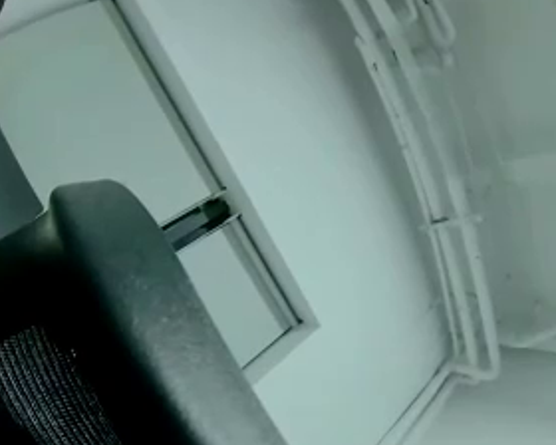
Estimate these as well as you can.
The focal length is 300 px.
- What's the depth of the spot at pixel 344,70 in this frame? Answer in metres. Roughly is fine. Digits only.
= 1.92
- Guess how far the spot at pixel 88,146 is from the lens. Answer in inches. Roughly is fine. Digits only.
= 51
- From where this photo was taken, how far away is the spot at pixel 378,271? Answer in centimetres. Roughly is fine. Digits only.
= 178
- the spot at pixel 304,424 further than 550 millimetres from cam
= yes
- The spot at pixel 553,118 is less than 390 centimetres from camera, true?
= yes
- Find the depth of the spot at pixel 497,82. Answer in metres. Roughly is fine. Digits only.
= 1.77
